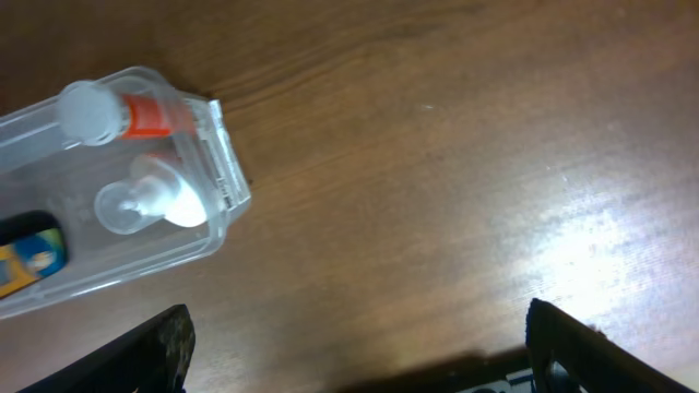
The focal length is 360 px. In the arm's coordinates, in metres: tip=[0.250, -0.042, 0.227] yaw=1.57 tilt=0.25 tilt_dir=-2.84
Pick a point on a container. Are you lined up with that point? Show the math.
Container: pixel (61, 164)
Going straight down, the gripper lands at: (367, 185)
Offset right in the picture ≈ -0.305 m
Offset up in the picture ≈ 0.016 m
Picture right, in the arm's axes = (cos(yaw), sin(yaw)) = (cos(1.57), sin(1.57)) = (0.001, 1.000)
Picture up, in the arm's axes = (-sin(yaw), cos(yaw)) = (-1.000, 0.001)
Move = offset right × picture right + offset up × picture up = -0.305 × (0.001, 1.000) + 0.016 × (-1.000, 0.001) = (-0.016, -0.305) m
Goal = tip + move = (0.250, -0.042) + (-0.016, -0.305) = (0.234, -0.347) m
Distance to move = √((-0.016)² + (-0.305)²) = 0.305 m
Lined up (within 0.02 m)? 0.305 ≥ 0.02, so no
